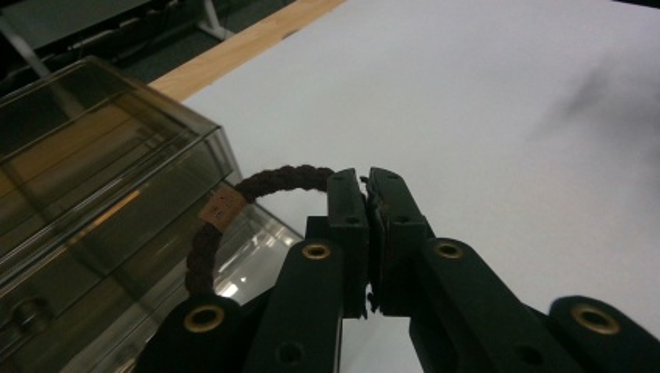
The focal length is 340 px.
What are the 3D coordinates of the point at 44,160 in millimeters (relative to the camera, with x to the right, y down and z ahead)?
(-174, -16, 204)

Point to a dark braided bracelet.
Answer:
(235, 212)

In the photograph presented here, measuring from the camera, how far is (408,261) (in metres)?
0.08

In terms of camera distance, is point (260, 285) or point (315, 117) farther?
point (315, 117)

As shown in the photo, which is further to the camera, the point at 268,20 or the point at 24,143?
the point at 268,20

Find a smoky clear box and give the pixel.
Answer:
(100, 177)

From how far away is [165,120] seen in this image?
0.584 feet

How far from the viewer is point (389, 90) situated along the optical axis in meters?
0.34

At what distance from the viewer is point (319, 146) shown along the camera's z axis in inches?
11.69

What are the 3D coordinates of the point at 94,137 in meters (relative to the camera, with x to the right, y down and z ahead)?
(-0.152, -0.032, 0.216)

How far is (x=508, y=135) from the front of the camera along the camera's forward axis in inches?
11.38

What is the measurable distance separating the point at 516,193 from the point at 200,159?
0.22 meters

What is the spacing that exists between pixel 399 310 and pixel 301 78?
1.050ft

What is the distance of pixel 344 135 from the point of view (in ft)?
0.99

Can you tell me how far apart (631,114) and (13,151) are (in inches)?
18.32

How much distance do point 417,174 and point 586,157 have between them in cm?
13.5

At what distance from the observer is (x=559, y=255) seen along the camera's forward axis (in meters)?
0.22

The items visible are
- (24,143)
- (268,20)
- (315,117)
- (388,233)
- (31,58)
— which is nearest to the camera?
(388,233)

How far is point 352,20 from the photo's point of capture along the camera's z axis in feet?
1.41
